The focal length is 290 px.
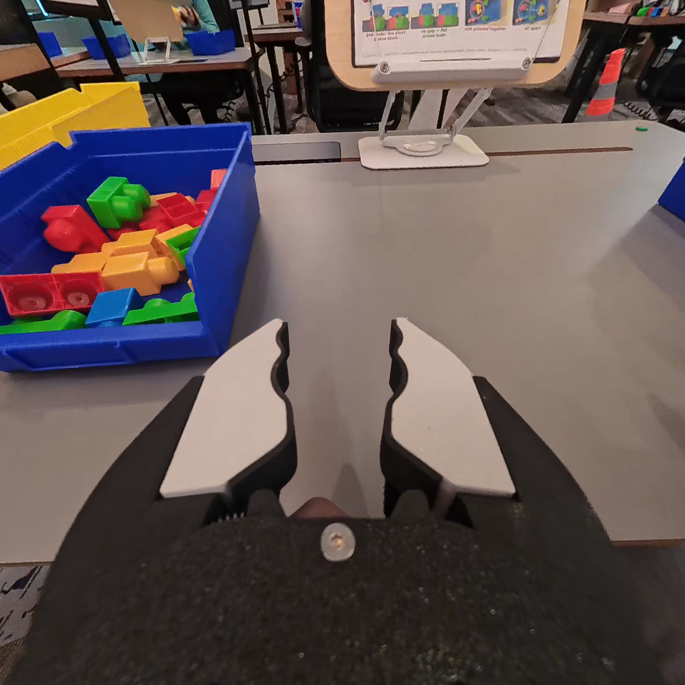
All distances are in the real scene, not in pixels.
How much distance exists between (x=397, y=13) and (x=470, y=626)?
1.900ft

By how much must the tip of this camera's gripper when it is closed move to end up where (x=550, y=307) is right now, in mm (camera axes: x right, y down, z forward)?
(202, -25, 135)

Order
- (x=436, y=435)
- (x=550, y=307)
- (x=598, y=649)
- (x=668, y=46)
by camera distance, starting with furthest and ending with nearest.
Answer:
(x=668, y=46)
(x=550, y=307)
(x=436, y=435)
(x=598, y=649)

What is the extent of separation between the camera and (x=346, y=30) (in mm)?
381

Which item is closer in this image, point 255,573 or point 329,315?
point 255,573

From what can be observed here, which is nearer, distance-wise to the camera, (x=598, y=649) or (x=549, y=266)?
(x=598, y=649)

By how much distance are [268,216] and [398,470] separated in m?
0.416

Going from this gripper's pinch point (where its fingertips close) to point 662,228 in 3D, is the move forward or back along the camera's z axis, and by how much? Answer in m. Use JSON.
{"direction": "forward", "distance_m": 0.217}

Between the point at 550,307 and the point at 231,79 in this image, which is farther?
the point at 231,79

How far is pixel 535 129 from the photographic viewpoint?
2.025 feet

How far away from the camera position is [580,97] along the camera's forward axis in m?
2.182

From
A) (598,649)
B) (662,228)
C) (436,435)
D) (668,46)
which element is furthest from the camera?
(668,46)

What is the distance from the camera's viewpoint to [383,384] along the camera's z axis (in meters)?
0.229

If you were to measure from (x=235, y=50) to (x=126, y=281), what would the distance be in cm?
278.6

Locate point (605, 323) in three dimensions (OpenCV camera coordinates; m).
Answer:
(0.241, -0.017, 0.263)

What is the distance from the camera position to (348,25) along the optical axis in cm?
38.0

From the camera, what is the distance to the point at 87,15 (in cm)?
76.7

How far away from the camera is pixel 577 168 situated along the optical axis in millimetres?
484

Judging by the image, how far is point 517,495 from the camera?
0.197ft

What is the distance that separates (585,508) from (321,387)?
18.4 centimetres

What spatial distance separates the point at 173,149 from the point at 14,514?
39.2 centimetres

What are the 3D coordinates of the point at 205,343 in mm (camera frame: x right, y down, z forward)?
(-99, 1, 208)

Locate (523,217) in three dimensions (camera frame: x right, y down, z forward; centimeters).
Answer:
(24.5, -16.9, 38.7)

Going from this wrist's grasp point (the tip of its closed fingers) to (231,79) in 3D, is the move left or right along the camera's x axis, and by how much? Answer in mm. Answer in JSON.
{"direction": "left", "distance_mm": 769}

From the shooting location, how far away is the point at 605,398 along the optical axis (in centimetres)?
21.6

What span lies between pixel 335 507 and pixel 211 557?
0.143 metres

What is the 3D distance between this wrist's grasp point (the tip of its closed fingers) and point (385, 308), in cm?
14.9
